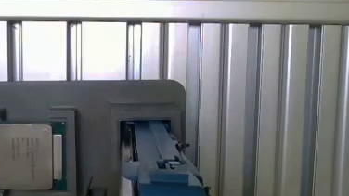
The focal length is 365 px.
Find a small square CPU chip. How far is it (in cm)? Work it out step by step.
Location: (21, 156)
Endpoints: (21, 123), (21, 191)
Size in the image = 191 - 123 = 68 px
Physical size ≈ 4.3 cm
Distance = focal length · physical size / size in the image = 365 · 4.3 / 68 = 23.1 cm
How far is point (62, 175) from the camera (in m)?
0.23
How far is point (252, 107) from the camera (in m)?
0.25
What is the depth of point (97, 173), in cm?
23.9
